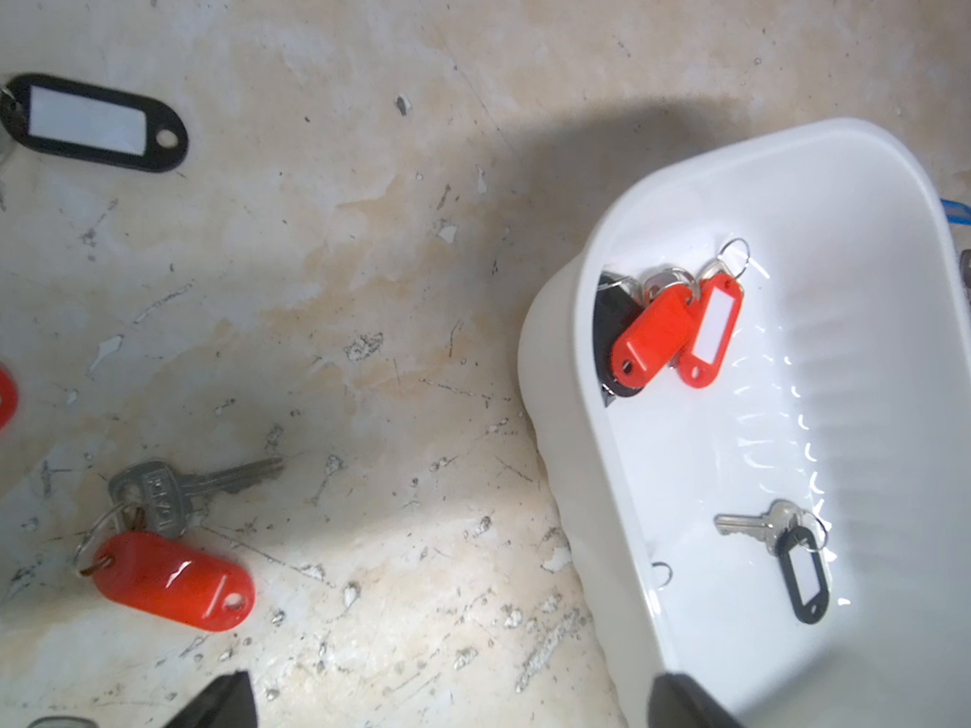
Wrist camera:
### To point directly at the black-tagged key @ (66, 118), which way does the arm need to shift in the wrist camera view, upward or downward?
up

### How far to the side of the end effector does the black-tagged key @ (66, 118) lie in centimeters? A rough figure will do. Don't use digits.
twelve centimetres left

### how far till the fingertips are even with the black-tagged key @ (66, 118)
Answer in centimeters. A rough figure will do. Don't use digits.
eleven centimetres

